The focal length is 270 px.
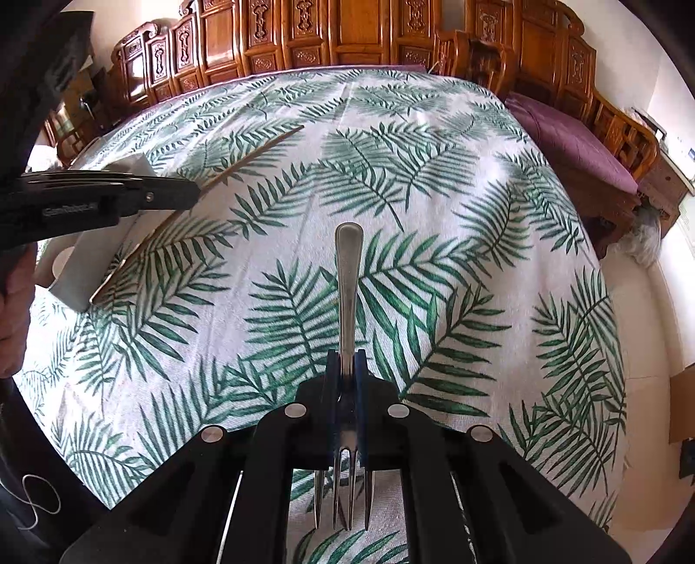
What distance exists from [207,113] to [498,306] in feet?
1.887

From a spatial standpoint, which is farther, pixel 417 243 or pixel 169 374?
pixel 417 243

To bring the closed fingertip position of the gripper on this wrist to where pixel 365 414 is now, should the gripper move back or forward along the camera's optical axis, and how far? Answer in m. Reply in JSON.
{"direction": "back", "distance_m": 0.049}

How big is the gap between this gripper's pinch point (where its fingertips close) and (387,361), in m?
0.035

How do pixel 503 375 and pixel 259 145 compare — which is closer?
pixel 503 375

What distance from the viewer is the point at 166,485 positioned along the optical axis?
0.142 ft

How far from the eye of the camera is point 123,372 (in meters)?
0.152

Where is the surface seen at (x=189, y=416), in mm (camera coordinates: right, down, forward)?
(-102, 81, 139)

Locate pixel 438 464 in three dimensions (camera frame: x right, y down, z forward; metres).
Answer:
(0.024, 0.045, 0.056)

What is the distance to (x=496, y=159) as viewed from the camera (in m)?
0.258

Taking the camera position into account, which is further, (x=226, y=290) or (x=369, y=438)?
(x=226, y=290)

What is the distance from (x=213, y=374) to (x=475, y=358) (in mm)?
168

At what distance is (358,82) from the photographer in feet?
1.335

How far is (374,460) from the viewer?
0.066m

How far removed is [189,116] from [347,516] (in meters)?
0.676

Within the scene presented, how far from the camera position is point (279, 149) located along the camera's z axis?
277 millimetres

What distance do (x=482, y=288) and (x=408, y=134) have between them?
0.224m

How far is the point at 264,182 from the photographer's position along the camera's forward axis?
0.803 feet

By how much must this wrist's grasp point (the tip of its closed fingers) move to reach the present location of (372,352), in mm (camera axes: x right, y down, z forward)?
(15, -1, 28)

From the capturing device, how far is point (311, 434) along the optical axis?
73mm

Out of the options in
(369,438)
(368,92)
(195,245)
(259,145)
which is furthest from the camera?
(368,92)

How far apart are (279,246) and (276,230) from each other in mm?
18

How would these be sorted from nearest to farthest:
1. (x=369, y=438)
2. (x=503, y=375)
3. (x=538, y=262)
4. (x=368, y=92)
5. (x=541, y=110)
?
(x=369, y=438)
(x=503, y=375)
(x=538, y=262)
(x=368, y=92)
(x=541, y=110)

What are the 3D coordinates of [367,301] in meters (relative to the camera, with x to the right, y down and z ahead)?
(0.014, 0.005, 0.175)

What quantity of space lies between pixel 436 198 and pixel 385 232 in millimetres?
66

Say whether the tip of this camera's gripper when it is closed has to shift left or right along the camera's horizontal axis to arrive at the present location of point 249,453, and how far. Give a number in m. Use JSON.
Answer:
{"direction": "left", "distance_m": 0.027}

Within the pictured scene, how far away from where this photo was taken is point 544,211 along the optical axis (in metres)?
0.214
